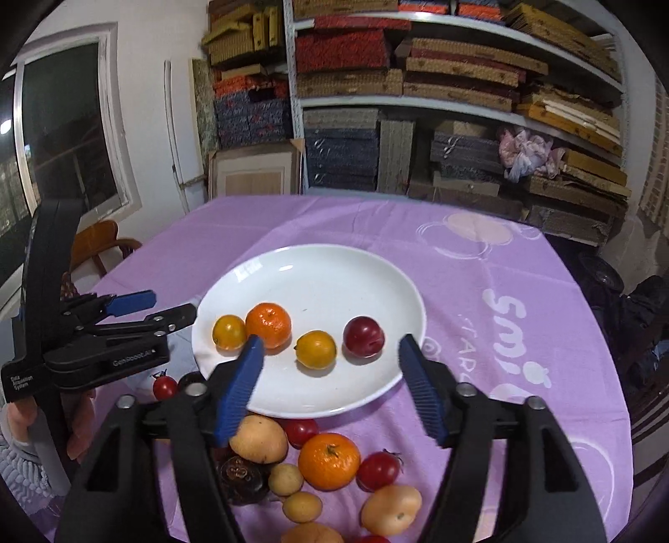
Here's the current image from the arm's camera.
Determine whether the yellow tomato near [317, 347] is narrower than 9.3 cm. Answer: Yes.
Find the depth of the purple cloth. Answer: 27 cm.
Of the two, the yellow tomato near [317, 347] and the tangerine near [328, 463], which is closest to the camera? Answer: The tangerine.
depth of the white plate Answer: 35 cm.
